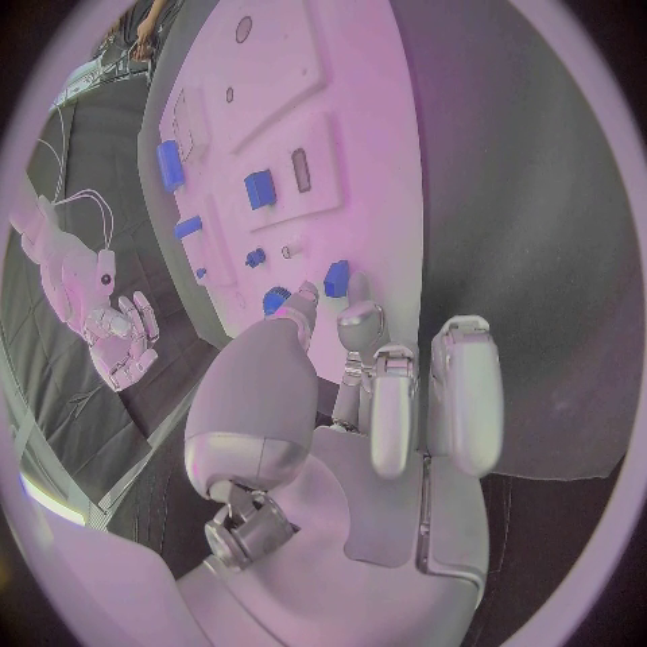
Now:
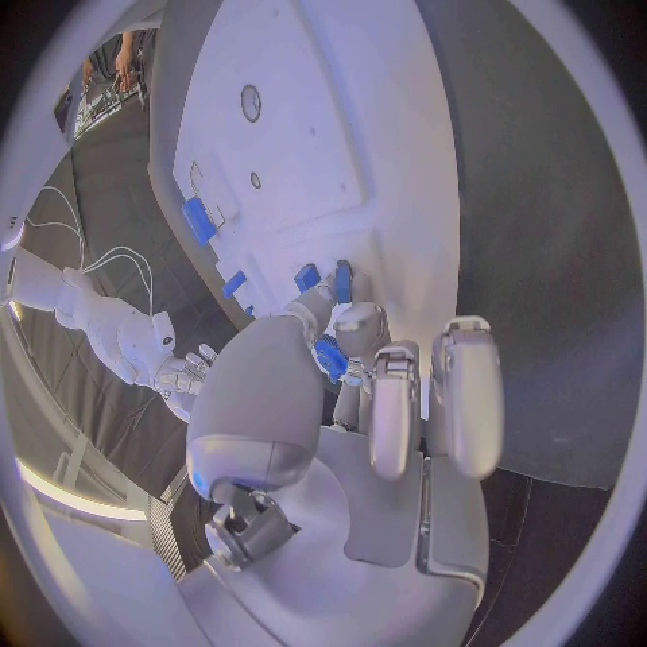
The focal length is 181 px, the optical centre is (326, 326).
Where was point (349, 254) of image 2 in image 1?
[304, 140]
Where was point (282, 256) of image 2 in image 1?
[240, 182]
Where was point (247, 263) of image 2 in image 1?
[206, 205]
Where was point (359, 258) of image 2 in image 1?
[313, 141]
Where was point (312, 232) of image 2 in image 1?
[271, 138]
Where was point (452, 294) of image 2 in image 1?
[415, 169]
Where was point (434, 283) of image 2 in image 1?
[394, 158]
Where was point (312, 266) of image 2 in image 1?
[265, 170]
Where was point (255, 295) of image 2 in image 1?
[208, 247]
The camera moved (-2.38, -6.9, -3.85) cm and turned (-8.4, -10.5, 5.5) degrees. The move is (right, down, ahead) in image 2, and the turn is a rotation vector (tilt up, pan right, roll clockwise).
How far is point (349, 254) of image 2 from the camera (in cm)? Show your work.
Match in image 1: (304, 140)
Lens distortion: too large to triangulate
Depth ≈ 12.0 cm
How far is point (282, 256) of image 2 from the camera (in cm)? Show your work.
Match in image 1: (240, 182)
Lens distortion: too large to triangulate
Depth ≈ 18.1 cm
